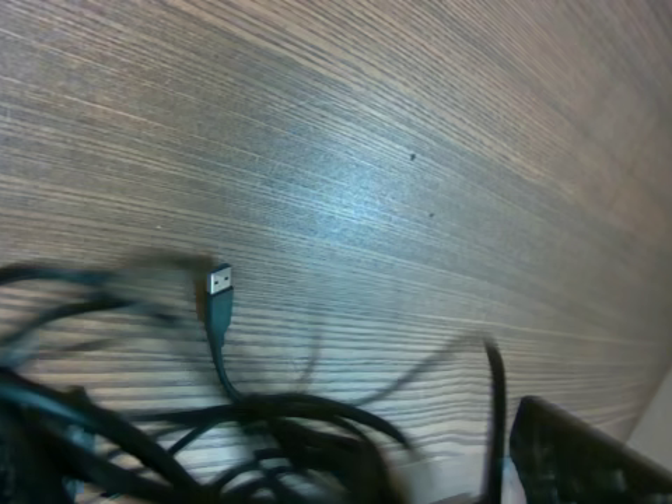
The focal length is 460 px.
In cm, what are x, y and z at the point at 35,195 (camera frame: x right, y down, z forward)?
(-11.7, -2.2, 16.8)

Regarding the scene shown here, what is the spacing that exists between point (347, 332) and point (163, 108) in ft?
0.583

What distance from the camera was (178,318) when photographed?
0.224 metres

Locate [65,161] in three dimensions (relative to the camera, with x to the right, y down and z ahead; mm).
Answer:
(-106, -35, 170)

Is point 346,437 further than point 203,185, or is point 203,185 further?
point 346,437

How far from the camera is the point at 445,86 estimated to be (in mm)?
266

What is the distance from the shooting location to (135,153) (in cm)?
18.4

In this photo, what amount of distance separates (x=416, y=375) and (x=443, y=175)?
161mm

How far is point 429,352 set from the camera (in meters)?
0.359

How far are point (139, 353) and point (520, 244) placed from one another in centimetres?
29.5

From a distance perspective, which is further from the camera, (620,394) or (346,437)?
(620,394)

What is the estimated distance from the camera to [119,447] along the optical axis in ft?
0.757

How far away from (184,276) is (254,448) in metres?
0.135

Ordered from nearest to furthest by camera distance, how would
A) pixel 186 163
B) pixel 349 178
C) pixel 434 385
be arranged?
pixel 186 163 < pixel 349 178 < pixel 434 385

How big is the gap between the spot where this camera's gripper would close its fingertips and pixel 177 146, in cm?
14.0

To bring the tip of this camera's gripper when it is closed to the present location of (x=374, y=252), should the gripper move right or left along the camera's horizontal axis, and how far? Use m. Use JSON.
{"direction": "right", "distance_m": 0.030}

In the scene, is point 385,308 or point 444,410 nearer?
point 385,308

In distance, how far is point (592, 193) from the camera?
1.341ft

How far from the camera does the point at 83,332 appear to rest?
0.198m

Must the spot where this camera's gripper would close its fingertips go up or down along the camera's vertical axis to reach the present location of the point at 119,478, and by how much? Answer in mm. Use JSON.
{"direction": "down", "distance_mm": 86}

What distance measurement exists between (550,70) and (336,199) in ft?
0.604

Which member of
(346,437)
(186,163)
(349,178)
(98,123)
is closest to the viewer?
(98,123)

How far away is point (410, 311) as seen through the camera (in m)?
0.325

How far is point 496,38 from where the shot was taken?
0.275 meters

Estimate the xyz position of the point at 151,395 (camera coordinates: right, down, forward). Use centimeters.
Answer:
(-9.7, 7.5, 23.1)

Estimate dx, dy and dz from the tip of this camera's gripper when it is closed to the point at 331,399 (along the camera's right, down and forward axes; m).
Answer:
(0.003, 0.068, 0.218)

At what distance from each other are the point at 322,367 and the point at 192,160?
162mm
